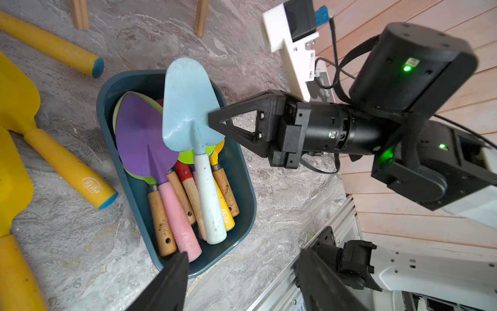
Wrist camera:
Question: Suppose the arm on whichever side of the frame is closer handles the purple shovel @ x=145, y=137. Is that the right-side arm?
1: no
2: yes
Answer: 1

Question: Which image half, right or left, should the arm drop a lid in so it shares a side with the purple shovel @ x=145, y=137?
1: left
2: right
Answer: 1

